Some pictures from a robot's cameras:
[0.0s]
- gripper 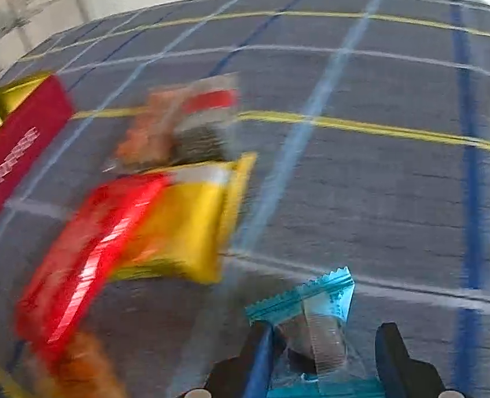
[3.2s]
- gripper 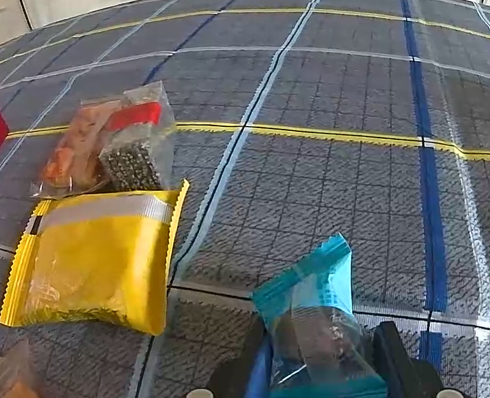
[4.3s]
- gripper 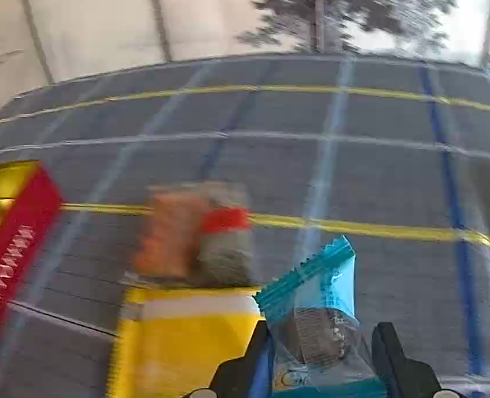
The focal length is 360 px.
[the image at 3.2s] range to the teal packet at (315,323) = 98 mm
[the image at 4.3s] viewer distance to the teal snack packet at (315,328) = 99 mm
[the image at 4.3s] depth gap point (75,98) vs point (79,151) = 155 mm
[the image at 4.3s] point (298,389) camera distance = 91 mm
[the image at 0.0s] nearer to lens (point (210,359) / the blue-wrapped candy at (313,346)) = the blue-wrapped candy at (313,346)
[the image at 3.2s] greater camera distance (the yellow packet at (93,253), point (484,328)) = the yellow packet at (93,253)
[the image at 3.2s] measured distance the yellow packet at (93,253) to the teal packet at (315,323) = 98 mm
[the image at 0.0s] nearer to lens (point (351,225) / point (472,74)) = point (351,225)
